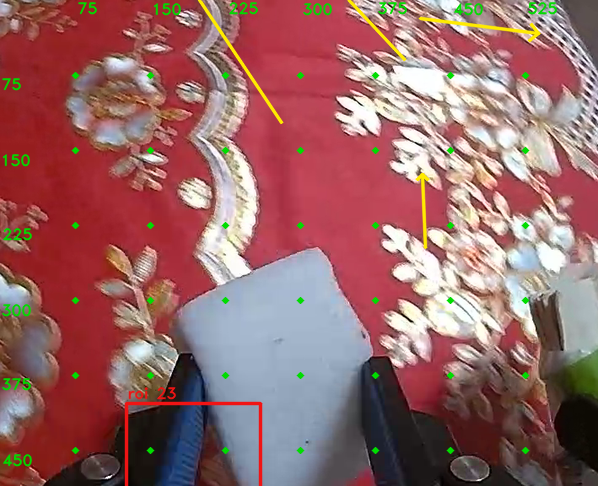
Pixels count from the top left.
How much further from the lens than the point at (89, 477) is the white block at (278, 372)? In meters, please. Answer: 0.036
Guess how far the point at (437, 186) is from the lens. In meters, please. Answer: 0.228
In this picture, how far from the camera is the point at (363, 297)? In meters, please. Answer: 0.197
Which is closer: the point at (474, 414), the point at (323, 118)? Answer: point at (474, 414)
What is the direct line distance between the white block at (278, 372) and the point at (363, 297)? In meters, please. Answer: 0.095
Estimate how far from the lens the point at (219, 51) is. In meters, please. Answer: 0.230
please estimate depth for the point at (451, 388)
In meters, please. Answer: 0.190
